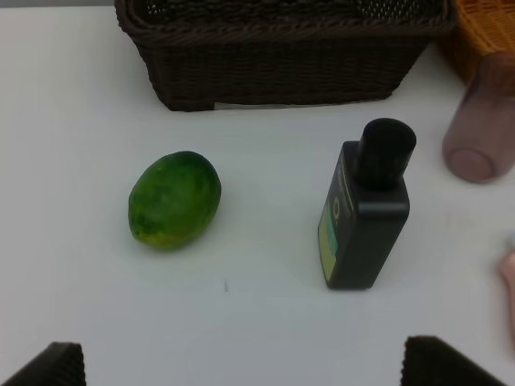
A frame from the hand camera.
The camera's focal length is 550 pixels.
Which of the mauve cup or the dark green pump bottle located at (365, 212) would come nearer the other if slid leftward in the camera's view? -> the mauve cup
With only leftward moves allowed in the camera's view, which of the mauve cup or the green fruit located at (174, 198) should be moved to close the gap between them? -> the mauve cup
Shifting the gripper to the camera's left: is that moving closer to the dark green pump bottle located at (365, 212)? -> no
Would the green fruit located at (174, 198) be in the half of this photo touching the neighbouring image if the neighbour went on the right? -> no
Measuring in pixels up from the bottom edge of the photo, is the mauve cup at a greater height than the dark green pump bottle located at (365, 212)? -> yes
